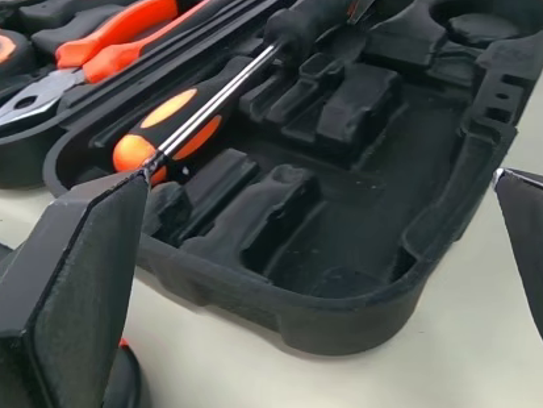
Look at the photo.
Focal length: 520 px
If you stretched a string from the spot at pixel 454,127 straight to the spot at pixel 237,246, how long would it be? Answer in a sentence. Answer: That's roughly 4.6 inches.
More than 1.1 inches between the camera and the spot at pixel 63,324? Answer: yes
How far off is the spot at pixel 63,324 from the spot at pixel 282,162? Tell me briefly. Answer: Looks like 5.9 inches.
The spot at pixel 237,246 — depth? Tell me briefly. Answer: Roughly 6.2 inches.
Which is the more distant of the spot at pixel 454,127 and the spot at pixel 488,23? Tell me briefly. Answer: Probably the spot at pixel 488,23.
